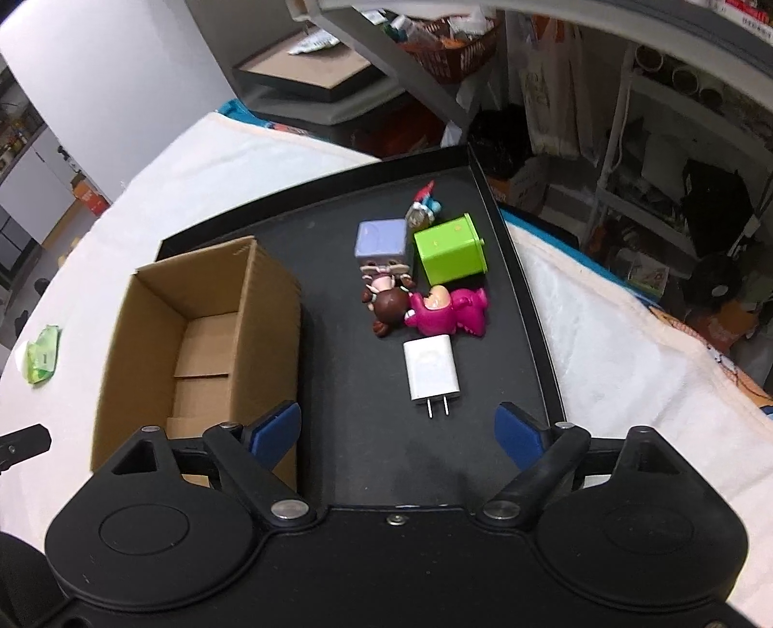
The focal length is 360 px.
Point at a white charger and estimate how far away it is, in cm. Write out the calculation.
Pixel: (431, 368)
Endpoints: (407, 382), (456, 372)
Size in the image = √((456 - 407)² + (382 - 372)²) = 50 px
Actual size ≈ 3.5 cm
Depth = focal length × actual size / size in the image = 360 × 3.5 / 50 = 25.2 cm
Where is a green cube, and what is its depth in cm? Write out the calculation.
Pixel: (450, 251)
Endpoints: (419, 259), (482, 241)
Size in the image = √((482 - 419)² + (259 - 241)²) = 66 px
Actual size ≈ 5.0 cm
Depth = focal length × actual size / size in the image = 360 × 5.0 / 66 = 27.3 cm
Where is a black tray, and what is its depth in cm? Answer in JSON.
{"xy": [338, 271], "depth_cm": 33.4}
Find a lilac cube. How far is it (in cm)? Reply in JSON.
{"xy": [382, 239], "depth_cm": 28.8}
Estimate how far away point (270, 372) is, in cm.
23.9
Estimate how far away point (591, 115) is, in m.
0.449
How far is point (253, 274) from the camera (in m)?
0.239
